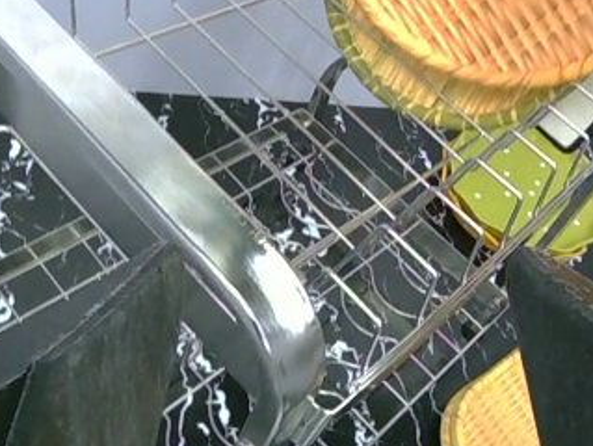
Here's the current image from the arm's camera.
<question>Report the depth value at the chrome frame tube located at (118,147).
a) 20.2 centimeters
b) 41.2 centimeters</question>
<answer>a</answer>
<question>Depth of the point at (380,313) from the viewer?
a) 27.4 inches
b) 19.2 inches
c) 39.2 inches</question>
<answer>a</answer>
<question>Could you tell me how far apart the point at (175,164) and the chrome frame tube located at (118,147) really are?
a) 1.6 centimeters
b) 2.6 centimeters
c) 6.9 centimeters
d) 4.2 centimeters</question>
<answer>a</answer>
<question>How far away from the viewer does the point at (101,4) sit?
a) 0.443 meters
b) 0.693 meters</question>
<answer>b</answer>
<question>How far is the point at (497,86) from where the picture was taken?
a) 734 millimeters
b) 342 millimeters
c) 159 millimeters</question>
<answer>b</answer>
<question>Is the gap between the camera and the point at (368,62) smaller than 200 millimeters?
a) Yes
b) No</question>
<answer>b</answer>
